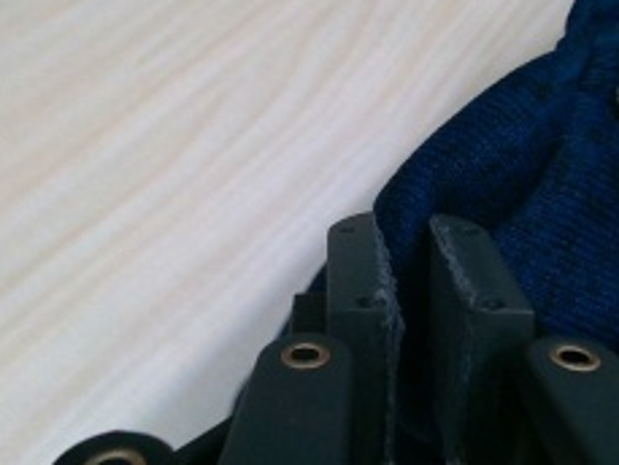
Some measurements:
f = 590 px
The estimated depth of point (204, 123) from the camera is 267mm.
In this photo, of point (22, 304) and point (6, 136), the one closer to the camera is point (22, 304).
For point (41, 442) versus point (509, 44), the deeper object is point (509, 44).
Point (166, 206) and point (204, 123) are 46mm apart.
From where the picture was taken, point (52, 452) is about 195mm away.
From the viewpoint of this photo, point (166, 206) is 244mm away.
